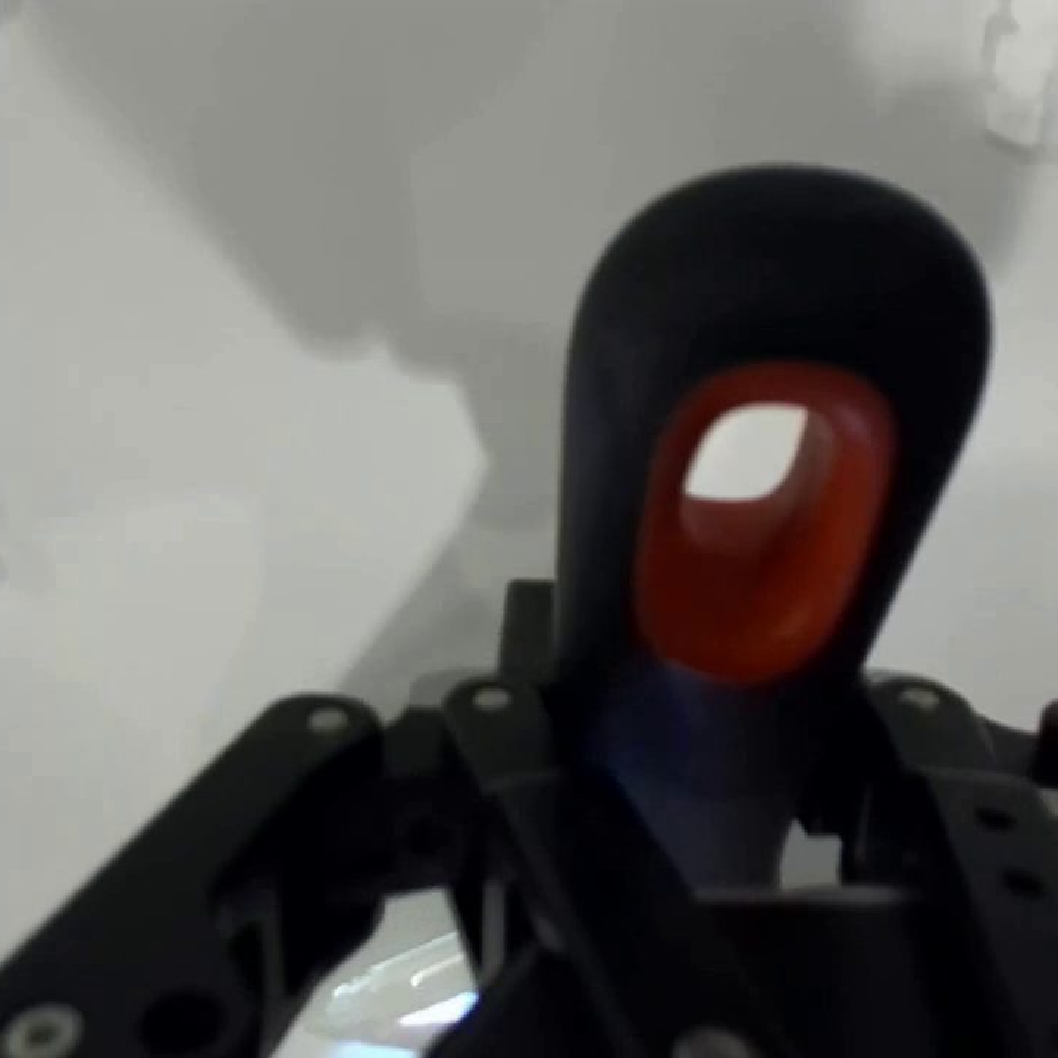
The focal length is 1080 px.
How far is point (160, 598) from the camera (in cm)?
23.0
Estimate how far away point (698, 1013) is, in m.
0.07
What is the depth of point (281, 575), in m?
0.23
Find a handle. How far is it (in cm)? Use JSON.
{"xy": [788, 288], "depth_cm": 9.2}
